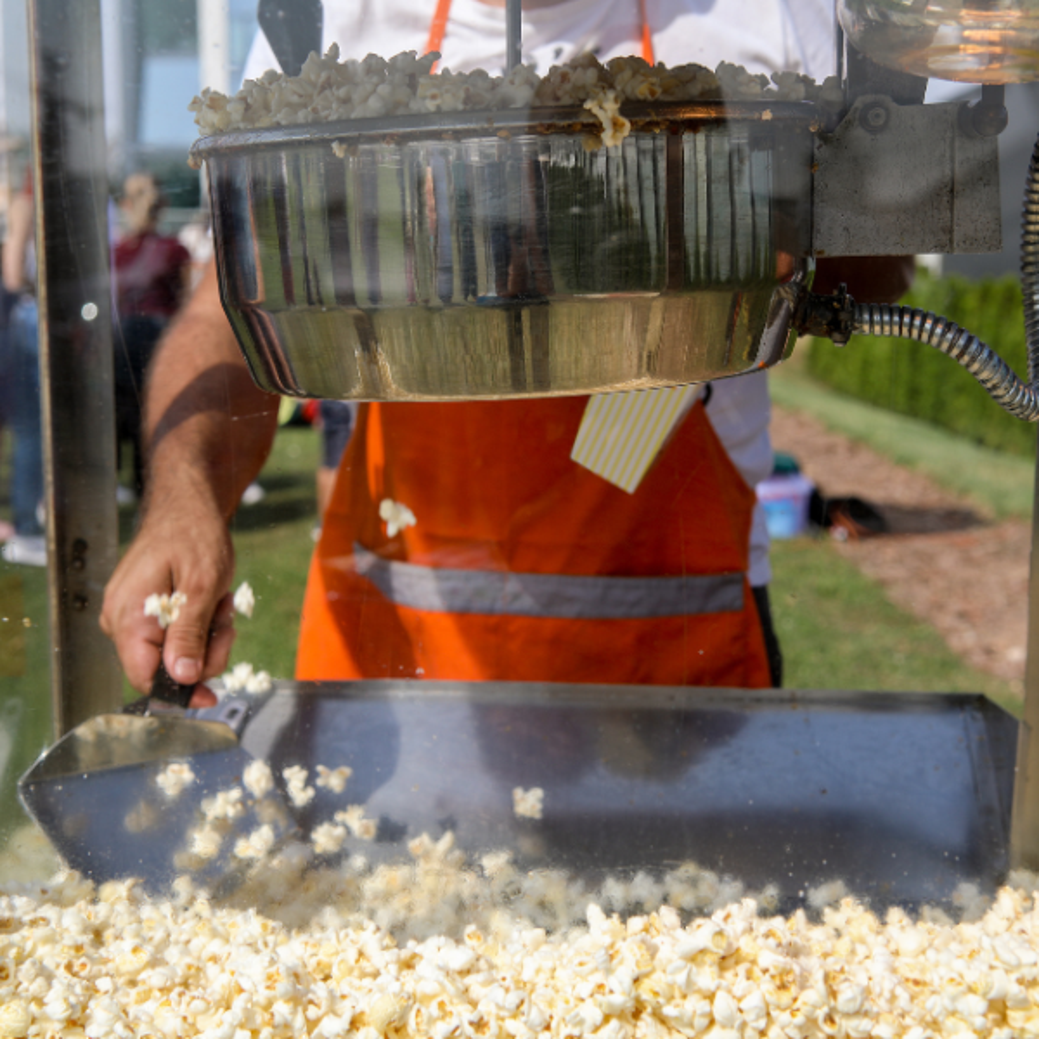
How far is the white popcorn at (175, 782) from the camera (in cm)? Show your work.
Endpoints: (160, 789), (189, 764)
True size ≈ 3.6 cm
Size in the image = √((189 − 160)² + (789 − 764)²) = 38 px
Focal length ≈ 1000 px
Distance = focal length × true size / size in the image = 1000 × 3.6 / 38 = 94.7 cm
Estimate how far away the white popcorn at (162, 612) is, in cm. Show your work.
Endpoints: (143, 602), (185, 602)
True size ≈ 4.1 cm
Size in the image = 185 − 143 = 42 px
Distance = focal length × true size / size in the image = 1000 × 4.1 / 42 = 97.6 cm
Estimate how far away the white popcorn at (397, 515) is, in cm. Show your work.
Endpoints: (383, 498), (402, 530)
True size ≈ 4.2 cm
Size in the image = √((402 − 383)² + (530 − 498)²) = 37 px
Distance = focal length × true size / size in the image = 1000 × 4.2 / 37 = 113.5 cm
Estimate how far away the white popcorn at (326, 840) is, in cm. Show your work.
Endpoints: (310, 834), (347, 834)
True size ≈ 3.3 cm
Size in the image = 347 − 310 = 37 px
Distance = focal length × true size / size in the image = 1000 × 3.3 / 37 = 89.2 cm
